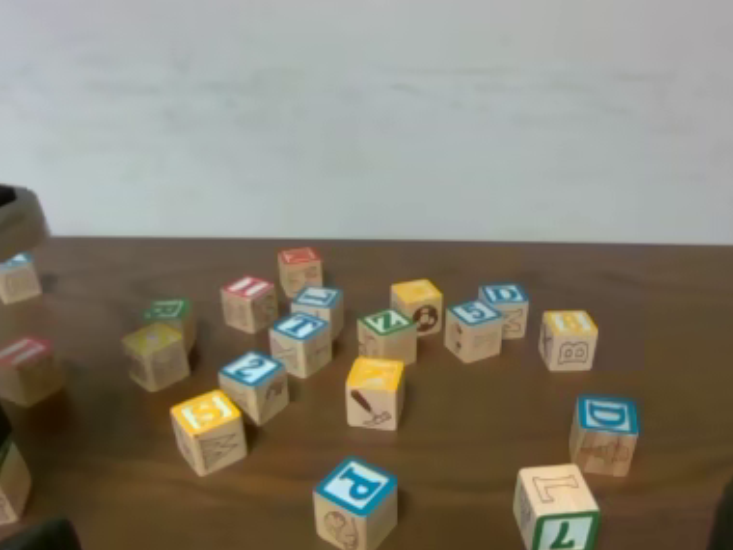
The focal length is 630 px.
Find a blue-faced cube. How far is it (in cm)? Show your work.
Position in the image: (355, 493)
Opposite edges: (317, 487), (394, 526)
Span in pixels = sqrt((394 - 317)^2 + (526 - 487)^2) = 86 px
Physical span: about 4.2 cm
Depth = focal length * physical span / span in pixels = 630 * 4.2 / 86 = 30.8 cm
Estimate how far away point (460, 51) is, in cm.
52.6
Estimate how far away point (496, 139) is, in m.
0.564
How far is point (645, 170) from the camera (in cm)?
57.4
